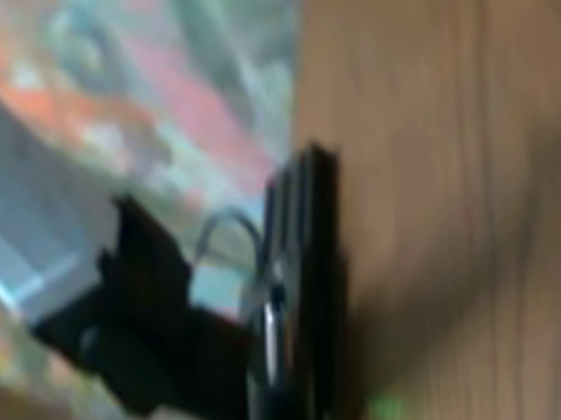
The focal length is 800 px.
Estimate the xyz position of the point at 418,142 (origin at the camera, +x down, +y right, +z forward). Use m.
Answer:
(-0.043, 0.087, 0.507)

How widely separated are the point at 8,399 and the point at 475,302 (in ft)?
4.367

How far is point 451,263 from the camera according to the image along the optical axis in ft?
1.389

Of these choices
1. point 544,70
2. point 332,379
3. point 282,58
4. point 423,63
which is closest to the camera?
point 544,70

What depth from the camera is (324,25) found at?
74.4 cm

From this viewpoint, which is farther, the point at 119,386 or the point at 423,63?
the point at 423,63

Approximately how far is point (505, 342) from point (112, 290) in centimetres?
18.3

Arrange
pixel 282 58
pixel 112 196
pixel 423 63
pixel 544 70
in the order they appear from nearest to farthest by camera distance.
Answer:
pixel 112 196, pixel 544 70, pixel 423 63, pixel 282 58

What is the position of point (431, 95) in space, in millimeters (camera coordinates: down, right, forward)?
(-74, 97, 520)

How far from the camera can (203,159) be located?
112.7 centimetres

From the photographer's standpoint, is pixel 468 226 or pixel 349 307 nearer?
pixel 468 226

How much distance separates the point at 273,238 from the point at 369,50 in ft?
0.578

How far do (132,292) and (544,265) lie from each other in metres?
0.192

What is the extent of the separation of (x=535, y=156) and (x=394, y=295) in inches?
4.35

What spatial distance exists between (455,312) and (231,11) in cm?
63.8

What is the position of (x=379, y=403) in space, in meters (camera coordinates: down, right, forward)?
(0.101, 0.051, 0.422)

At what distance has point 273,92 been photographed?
1033 mm

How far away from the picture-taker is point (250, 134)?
3.565 ft

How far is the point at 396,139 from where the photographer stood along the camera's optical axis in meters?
0.531

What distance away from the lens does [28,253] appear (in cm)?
36.0

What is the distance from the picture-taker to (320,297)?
498mm

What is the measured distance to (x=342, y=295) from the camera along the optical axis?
50.2 centimetres

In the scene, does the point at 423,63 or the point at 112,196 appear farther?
the point at 423,63
